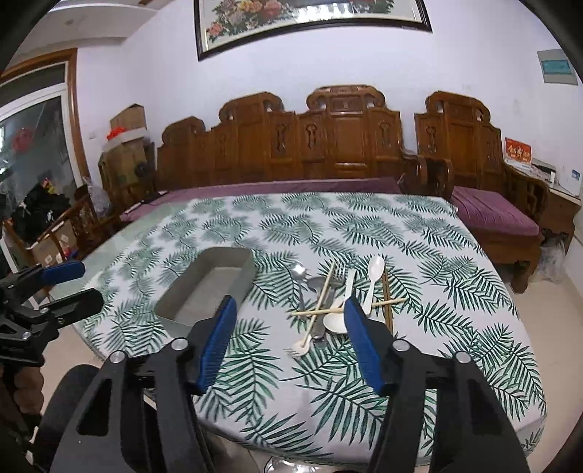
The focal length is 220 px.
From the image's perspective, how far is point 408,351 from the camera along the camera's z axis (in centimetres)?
7.1

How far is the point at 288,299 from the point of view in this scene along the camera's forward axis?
390 mm

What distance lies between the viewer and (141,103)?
1635 millimetres

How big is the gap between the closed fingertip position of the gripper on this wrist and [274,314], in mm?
248

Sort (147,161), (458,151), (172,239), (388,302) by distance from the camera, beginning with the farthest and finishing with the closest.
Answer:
1. (147,161)
2. (458,151)
3. (172,239)
4. (388,302)

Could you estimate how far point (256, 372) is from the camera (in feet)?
0.88

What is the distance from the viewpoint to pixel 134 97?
1611 mm

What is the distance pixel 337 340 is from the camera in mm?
301

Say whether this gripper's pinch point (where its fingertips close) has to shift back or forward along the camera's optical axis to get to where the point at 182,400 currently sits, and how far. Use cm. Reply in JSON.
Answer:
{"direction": "back", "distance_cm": 7.9}

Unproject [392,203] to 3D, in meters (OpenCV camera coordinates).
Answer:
(0.351, -0.145, 0.701)

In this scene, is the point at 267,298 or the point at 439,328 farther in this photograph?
the point at 267,298

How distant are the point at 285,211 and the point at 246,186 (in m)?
0.89

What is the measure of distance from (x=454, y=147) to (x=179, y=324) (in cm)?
165.5

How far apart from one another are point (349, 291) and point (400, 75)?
59.34 inches

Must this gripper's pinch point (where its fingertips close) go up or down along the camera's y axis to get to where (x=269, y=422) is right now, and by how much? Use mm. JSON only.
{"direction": "down", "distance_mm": 174}

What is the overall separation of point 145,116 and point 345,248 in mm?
2462

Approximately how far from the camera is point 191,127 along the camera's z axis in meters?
1.62

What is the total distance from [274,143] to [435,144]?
1115mm

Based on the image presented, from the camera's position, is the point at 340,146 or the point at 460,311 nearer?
the point at 460,311

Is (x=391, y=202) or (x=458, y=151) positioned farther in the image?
(x=458, y=151)

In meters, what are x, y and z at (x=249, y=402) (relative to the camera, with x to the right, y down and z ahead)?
(-0.051, 0.199, 0.230)

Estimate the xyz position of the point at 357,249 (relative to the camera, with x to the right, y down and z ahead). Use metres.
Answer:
(0.152, 0.010, 0.495)

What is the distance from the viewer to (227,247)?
46.7cm

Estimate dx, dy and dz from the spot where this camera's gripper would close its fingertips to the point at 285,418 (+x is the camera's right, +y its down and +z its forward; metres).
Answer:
(-0.007, 0.169, 0.078)

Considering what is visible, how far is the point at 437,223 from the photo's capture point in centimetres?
55.1

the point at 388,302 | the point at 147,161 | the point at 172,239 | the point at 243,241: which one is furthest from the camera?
the point at 147,161

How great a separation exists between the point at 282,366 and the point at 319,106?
5.011 ft
